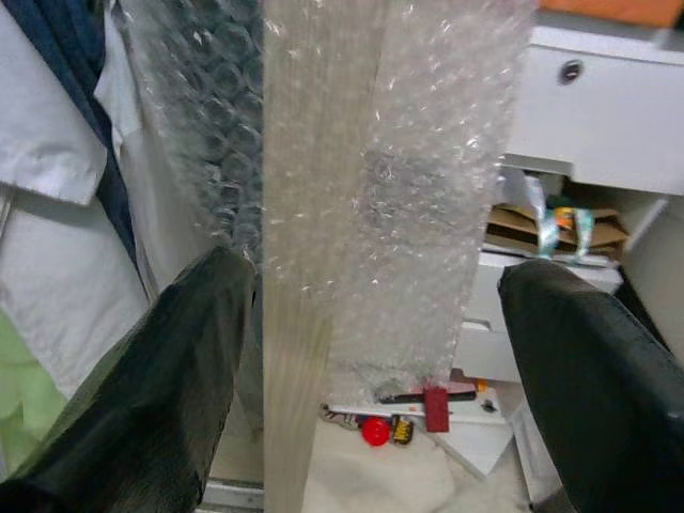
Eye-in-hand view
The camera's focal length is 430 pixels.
Could you estimate how much farther the spot at (557, 250) is from the camera than the spot at (618, 56)? Report lengths in cm. Digits only.
=> 15.3
Give me the depth of the spot at (554, 255). Report lengths in cm. Digits only.
=> 57.1
depth of the spot at (502, 418)
Report lengths in cm. Digits only.
=> 87.0
Depth reading at the spot at (105, 189)? Report lengths in cm. Digits only.
=> 40.4
Based on this photo, what's the distance between the spot at (105, 189) and the spot at (554, 255)? Report lengths in cm. Digits only.
=> 52.8
depth check: the spot at (650, 367) beyond the spot at (44, 142)? Return a boolean.
=> False
Give the 3D distance separating the spot at (618, 56) and the spot at (44, 142). Report lengths in cm. Digits only.
=> 50.8
I'd like to know the distance between the spot at (502, 418) and the spot at (557, 250). Report lengths in cm. Digits only.
=> 44.9
